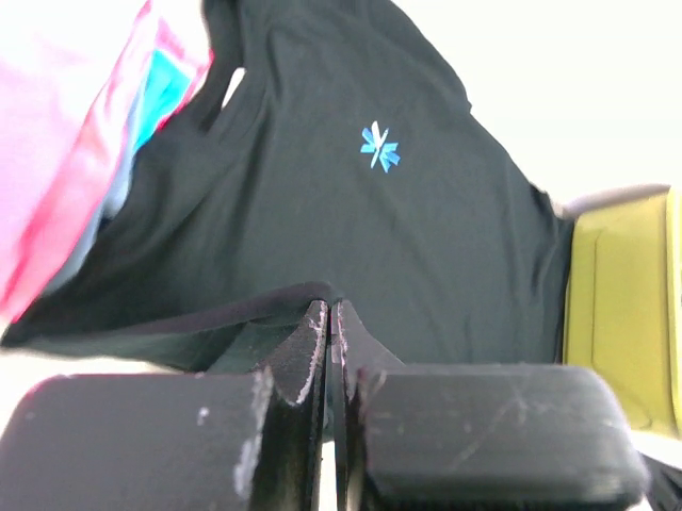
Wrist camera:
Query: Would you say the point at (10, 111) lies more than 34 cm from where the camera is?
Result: no
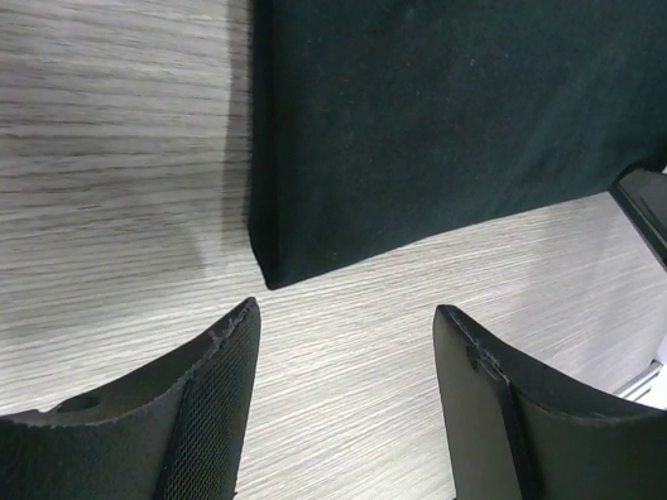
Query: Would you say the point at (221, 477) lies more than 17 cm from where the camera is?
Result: no
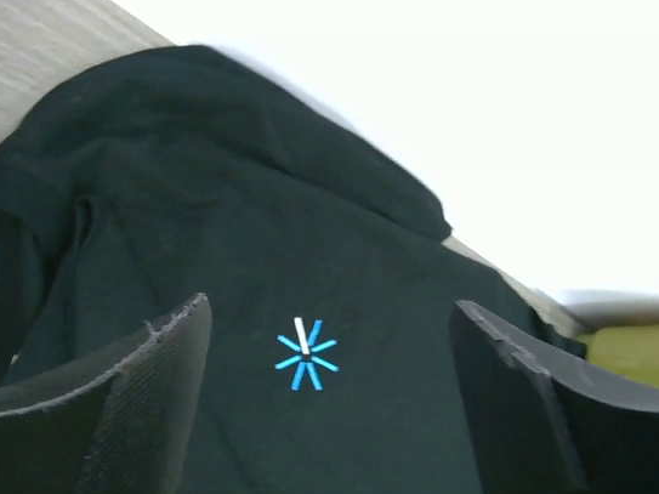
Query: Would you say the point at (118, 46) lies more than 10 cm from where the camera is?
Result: yes
